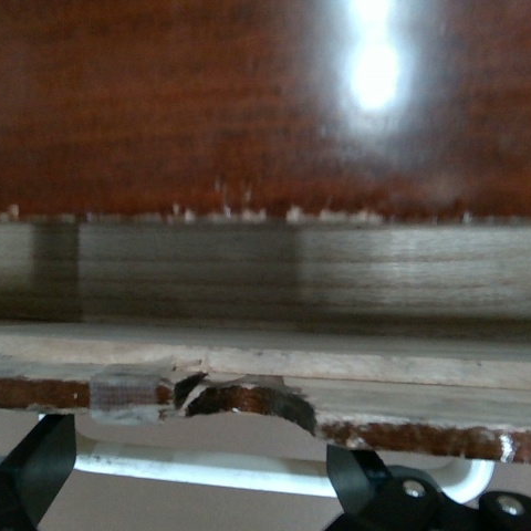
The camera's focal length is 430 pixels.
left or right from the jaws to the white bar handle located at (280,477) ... right
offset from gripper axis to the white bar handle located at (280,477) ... right: 32 millimetres, down: 23 millimetres
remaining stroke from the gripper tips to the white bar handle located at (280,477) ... 8 millimetres
